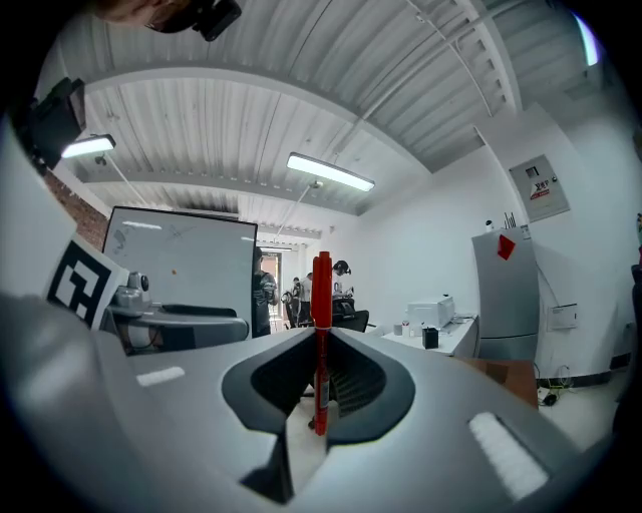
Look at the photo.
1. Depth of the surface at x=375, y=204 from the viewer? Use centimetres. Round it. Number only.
275
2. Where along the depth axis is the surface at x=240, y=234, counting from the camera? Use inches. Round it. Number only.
41
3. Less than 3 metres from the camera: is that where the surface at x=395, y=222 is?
Yes
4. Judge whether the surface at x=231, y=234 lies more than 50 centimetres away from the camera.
Yes
